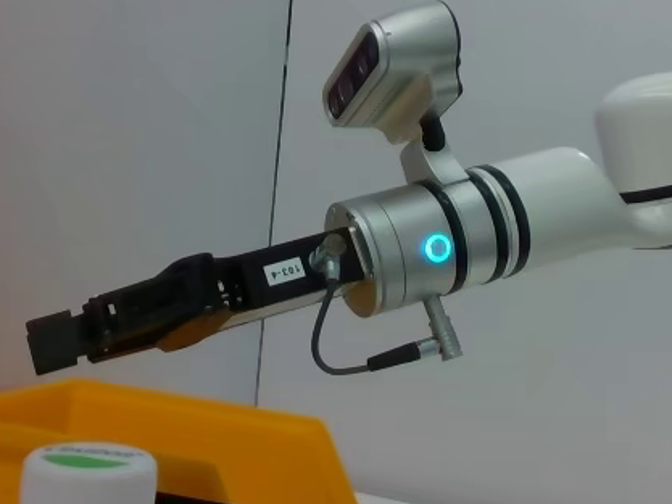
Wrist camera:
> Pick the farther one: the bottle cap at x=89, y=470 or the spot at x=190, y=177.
The spot at x=190, y=177.
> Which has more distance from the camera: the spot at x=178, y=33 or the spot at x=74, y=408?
The spot at x=178, y=33.
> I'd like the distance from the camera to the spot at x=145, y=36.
Roughly 73.1 cm.
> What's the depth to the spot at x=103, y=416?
Roughly 63.1 cm.
